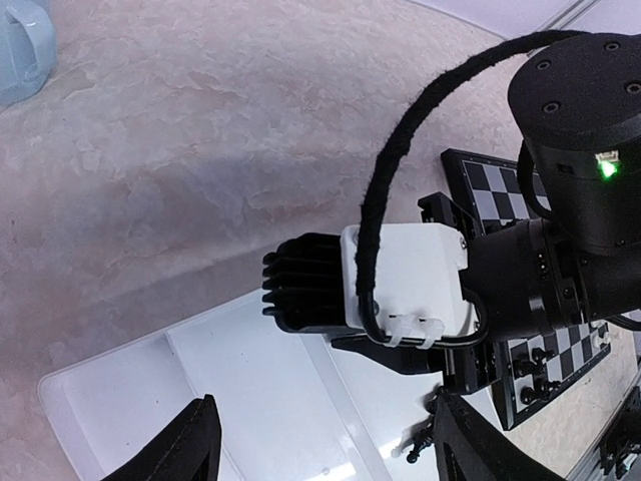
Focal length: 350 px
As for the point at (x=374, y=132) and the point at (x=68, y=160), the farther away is the point at (x=374, y=132).
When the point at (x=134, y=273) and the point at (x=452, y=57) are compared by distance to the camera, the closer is the point at (x=134, y=273).
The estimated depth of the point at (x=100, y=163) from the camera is 8.2 inches.
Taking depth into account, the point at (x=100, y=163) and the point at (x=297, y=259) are 7.0 inches apart.
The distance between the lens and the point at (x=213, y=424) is 3.7 inches.
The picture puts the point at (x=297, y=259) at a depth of 5.0 inches.
